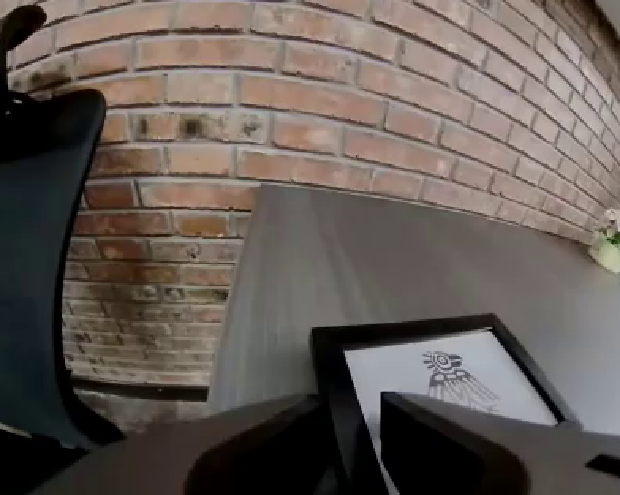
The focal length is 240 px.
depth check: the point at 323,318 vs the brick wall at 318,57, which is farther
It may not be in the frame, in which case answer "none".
The brick wall at 318,57.

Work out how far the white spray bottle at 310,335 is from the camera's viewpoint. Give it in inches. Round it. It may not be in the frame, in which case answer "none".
none

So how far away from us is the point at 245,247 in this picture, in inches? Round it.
Approximately 9 inches.

